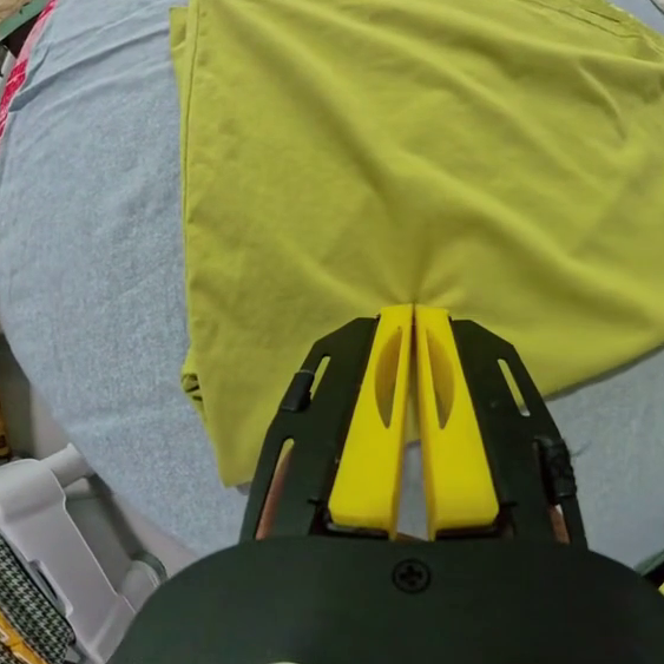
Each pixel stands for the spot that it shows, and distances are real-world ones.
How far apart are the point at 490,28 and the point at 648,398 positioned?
402 millimetres

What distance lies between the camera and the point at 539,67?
0.210 m

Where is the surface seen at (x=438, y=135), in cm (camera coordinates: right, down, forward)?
(7.2, -14.7, 21.0)

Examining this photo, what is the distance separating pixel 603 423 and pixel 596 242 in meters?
0.161

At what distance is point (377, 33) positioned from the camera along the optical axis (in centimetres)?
21.0

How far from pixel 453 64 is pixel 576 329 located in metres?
0.252

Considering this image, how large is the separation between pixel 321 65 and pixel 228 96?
71 mm

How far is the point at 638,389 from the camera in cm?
21.2

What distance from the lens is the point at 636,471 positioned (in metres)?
0.210

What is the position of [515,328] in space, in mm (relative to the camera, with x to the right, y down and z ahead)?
(131, -2, 212)

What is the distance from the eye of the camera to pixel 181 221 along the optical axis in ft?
0.717

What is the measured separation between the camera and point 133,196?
218 mm

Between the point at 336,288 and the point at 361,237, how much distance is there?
0.038 metres

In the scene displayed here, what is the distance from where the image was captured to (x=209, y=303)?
188 mm

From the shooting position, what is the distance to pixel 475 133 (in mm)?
215

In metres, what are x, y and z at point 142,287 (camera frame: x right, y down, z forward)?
(-0.135, -0.029, 0.217)

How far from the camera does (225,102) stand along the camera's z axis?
0.201 m

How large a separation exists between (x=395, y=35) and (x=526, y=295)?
0.249 m
